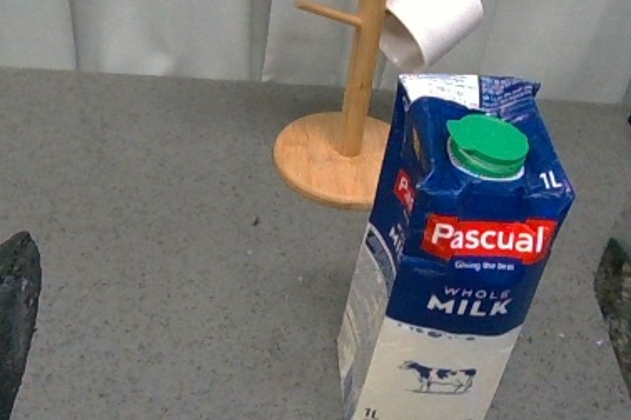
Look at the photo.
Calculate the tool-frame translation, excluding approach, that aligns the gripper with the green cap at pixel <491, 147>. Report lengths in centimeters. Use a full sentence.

The in-plane displacement from the gripper axis to the green cap at pixel <491, 147> amounts to 8.9 cm right and 7.3 cm down.

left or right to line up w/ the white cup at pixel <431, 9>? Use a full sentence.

In the photo, the white cup at pixel <431, 9> is found to the right of the gripper.

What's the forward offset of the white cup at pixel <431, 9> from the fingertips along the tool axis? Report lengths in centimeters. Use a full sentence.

The forward offset of the white cup at pixel <431, 9> from the gripper's fingertips along the gripper's pointing direction is 41.0 cm.

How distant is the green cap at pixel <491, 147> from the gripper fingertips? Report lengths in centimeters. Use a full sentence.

Measured from the fingertips, the green cap at pixel <491, 147> is 19.3 cm away.

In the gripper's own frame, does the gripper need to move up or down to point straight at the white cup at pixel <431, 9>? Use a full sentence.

For pointing at the white cup at pixel <431, 9>, the required vertical shift in the end effector's frame is down.

